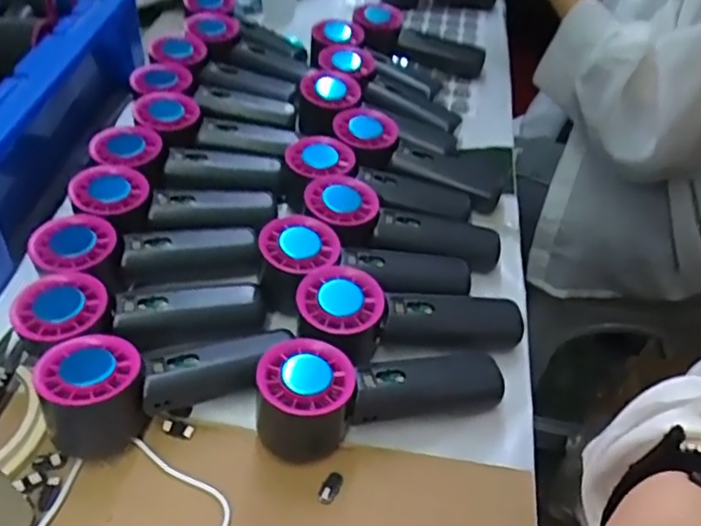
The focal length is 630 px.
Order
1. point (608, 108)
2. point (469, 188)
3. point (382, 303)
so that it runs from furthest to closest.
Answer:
point (608, 108), point (469, 188), point (382, 303)

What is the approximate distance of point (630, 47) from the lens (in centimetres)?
68.2

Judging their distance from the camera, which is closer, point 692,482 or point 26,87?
point 692,482

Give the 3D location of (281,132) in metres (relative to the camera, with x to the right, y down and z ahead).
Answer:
(-0.063, -0.119, 0.575)

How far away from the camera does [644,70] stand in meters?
0.619

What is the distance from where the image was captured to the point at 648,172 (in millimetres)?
643

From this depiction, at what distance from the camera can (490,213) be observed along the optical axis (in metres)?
0.550

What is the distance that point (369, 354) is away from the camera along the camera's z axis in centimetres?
43.6

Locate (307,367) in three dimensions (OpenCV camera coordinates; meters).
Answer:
(-0.025, 0.061, 0.371)

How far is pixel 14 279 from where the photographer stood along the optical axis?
46.7cm

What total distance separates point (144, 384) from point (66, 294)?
0.253ft

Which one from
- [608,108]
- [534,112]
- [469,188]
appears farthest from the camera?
[534,112]

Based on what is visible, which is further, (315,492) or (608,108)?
(608,108)

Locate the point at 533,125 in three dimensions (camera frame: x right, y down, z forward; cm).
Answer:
(25.7, -19.2, 88.4)

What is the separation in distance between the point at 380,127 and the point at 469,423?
26.8 cm

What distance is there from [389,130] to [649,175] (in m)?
0.288

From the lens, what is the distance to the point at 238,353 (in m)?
0.431

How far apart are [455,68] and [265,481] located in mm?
489

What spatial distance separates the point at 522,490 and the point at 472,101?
0.446 meters

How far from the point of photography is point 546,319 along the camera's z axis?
0.886 metres

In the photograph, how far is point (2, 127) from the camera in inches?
17.60

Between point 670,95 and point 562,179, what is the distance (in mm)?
148
